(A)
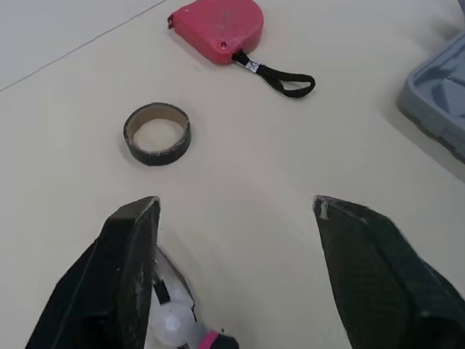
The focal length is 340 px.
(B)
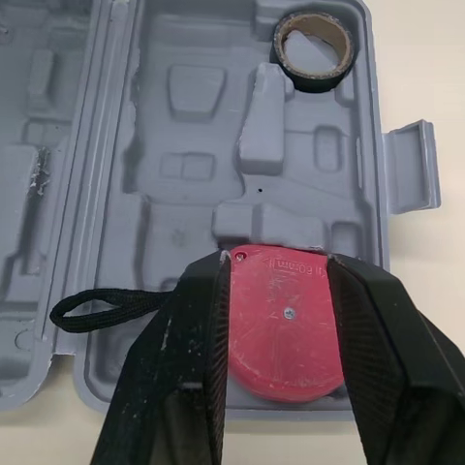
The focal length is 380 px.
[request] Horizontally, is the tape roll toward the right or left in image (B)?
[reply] right
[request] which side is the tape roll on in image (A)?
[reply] left
